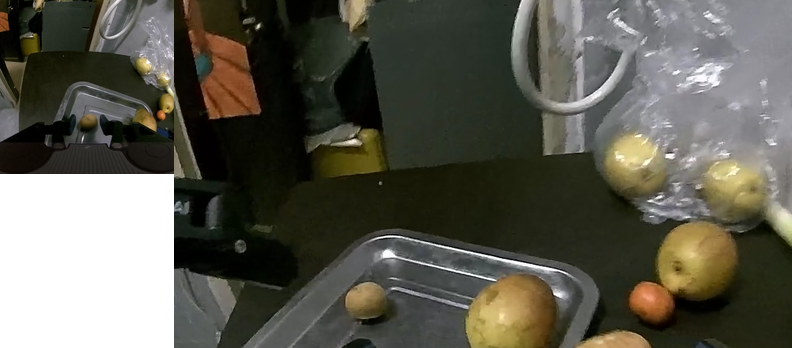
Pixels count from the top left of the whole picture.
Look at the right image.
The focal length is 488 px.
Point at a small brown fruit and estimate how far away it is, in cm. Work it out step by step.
Position in the image: (367, 300)
Endpoints: (359, 284), (373, 321)
Size in pixels = √((373 − 359)² + (321 − 284)²) = 40 px
Actual size ≈ 2.7 cm
Distance from the camera = focal length × actual size ÷ size in pixels = 488 × 2.7 ÷ 40 = 32.9 cm
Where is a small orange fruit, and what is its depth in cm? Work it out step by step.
Position in the image: (652, 303)
Endpoints: (634, 287), (671, 321)
Size in pixels = √((671 − 634)² + (321 − 287)²) = 50 px
Actual size ≈ 3.3 cm
Distance from the camera = focal length × actual size ÷ size in pixels = 488 × 3.3 ÷ 50 = 32.2 cm
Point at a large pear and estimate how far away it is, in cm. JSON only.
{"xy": [512, 322], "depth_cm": 26.1}
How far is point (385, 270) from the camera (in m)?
0.374
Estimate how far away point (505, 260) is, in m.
0.358
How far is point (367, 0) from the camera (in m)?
1.260
